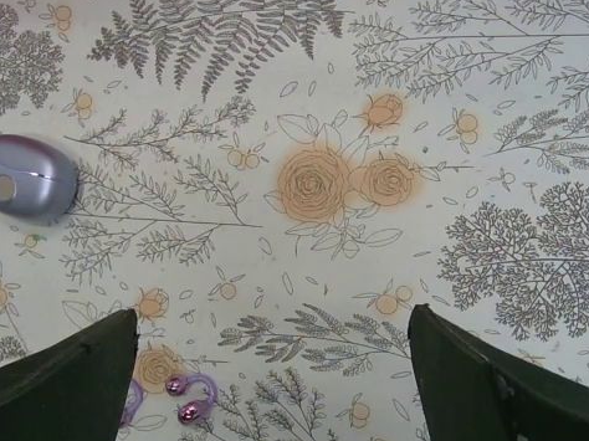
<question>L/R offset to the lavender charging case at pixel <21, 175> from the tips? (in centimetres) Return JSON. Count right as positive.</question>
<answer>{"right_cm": -14.5}</answer>
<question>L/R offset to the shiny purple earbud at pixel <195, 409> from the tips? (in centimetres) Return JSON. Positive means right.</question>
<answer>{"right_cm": -4.4}</answer>
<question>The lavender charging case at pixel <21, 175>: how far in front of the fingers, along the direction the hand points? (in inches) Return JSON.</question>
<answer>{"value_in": 5.2}</answer>
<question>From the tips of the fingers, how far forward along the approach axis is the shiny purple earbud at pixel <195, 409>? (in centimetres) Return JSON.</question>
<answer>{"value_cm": 2.9}</answer>
